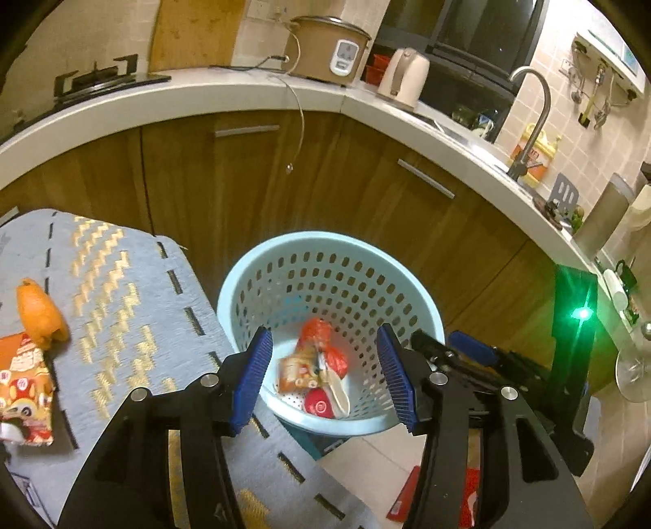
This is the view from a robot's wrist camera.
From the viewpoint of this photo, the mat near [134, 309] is 5.5 inches away.
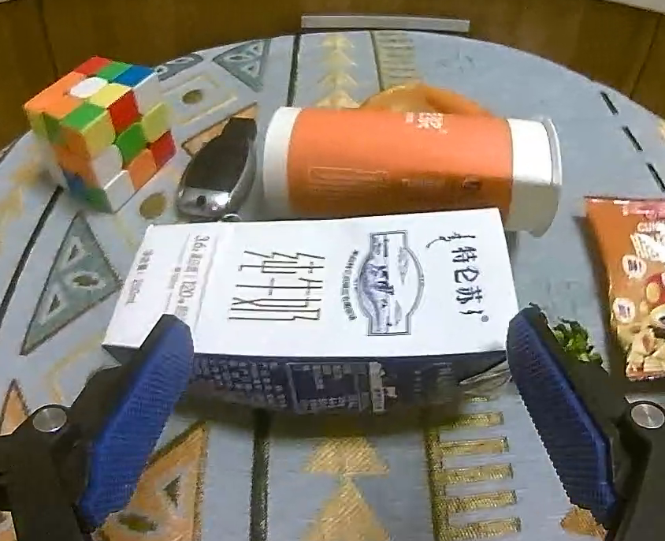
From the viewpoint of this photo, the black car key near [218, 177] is 9.2 inches away.
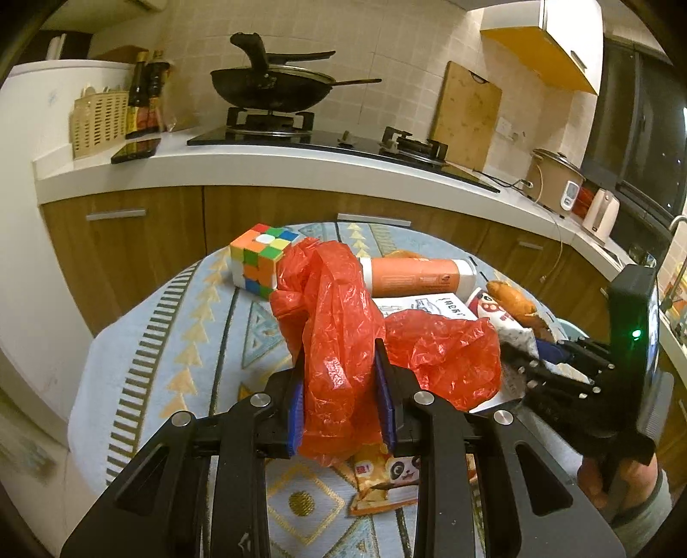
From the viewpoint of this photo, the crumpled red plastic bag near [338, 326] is 4.2 inches away.
